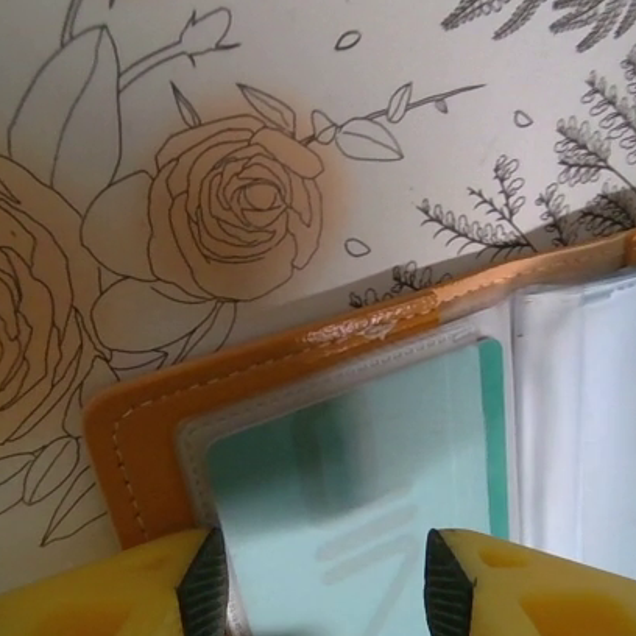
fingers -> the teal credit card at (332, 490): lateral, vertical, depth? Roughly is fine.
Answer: 0cm to the right; 1cm up; 1cm forward
